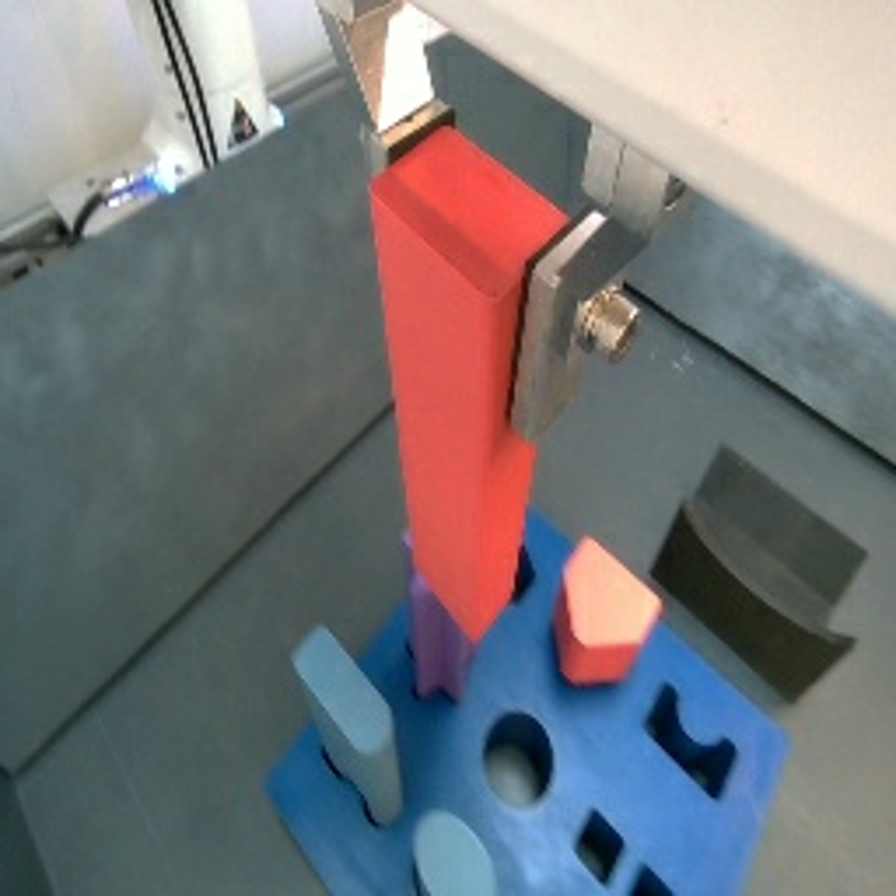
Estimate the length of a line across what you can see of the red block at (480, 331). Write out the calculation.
True span ≈ 14.3 cm
Opposite edges: (458, 136), (510, 591)
Span in pixels = √((510 - 458)² + (591 - 136)²) = 458 px
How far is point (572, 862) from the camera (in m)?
0.303
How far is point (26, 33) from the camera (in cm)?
66.6
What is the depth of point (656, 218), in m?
0.094
